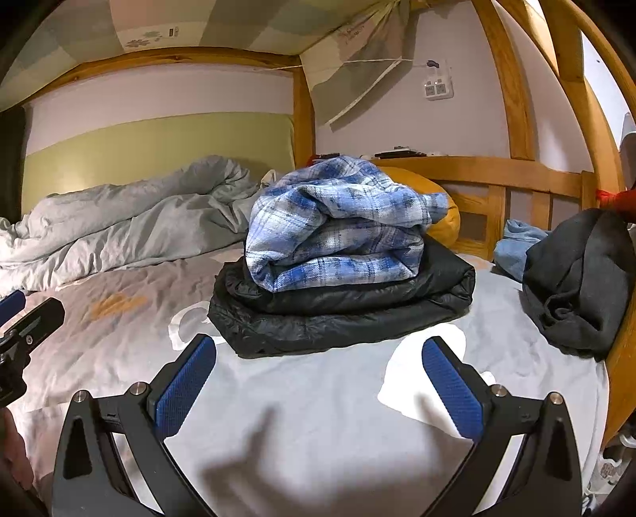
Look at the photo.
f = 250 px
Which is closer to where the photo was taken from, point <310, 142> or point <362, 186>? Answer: point <362, 186>
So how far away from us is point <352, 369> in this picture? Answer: 19.6 cm
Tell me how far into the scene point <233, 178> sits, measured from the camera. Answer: 94.0 cm
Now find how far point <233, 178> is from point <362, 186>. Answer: 85.7 cm
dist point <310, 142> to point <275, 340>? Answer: 121.7 cm
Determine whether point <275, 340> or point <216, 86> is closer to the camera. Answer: point <275, 340>
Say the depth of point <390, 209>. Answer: 23.1 cm
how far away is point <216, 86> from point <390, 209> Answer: 118.7 cm
